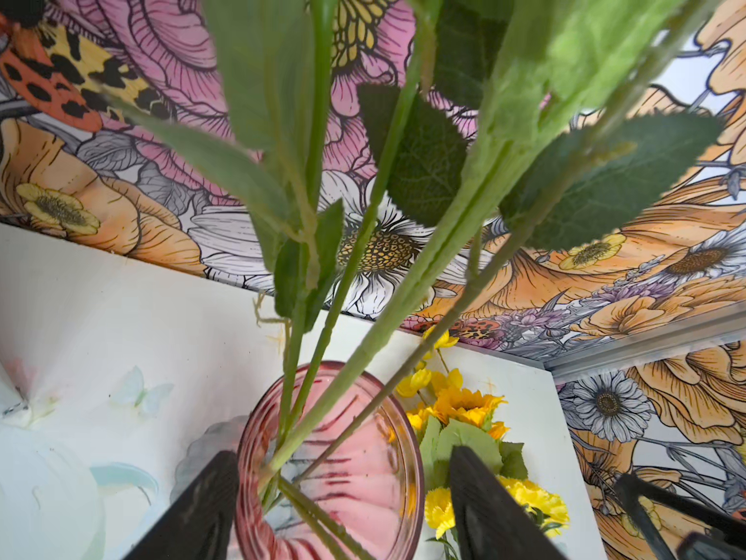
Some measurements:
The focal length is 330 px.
Prompt: Is 4 centimetres more than the distance from the fingertips to the vase at pixel (364,485)?
A) Yes B) No
Response: B) No

